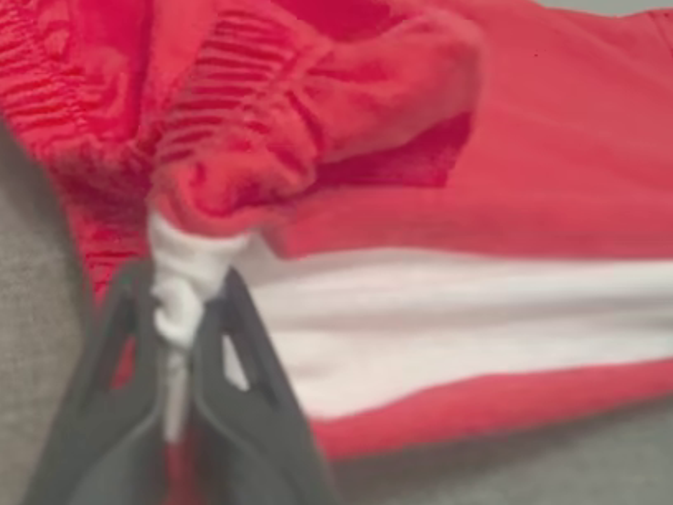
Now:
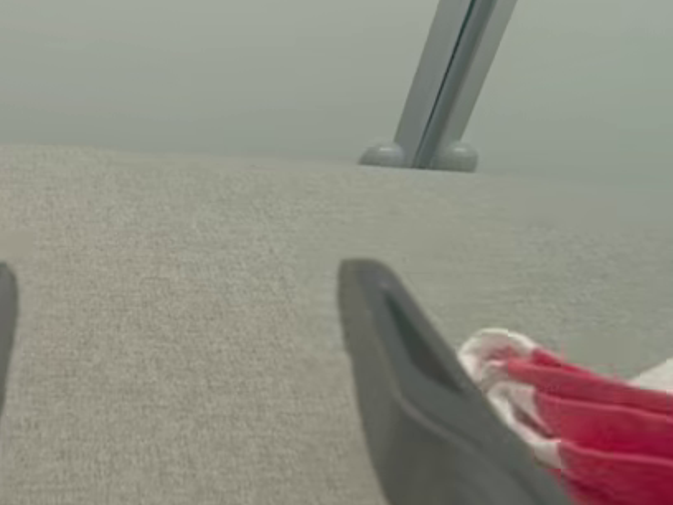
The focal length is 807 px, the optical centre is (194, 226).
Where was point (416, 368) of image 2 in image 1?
on the gripper
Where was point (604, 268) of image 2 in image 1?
out of view
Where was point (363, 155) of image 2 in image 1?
out of view
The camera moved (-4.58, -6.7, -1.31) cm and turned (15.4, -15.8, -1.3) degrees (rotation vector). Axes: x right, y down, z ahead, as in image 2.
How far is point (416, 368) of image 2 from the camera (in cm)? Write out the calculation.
Same point in image 1: it moves with the camera, so can't triangulate
Estimated depth: about 8.6 cm
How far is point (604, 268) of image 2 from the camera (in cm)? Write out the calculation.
Same point in image 1: out of view, so can't triangulate
Estimated depth: about 34.8 cm
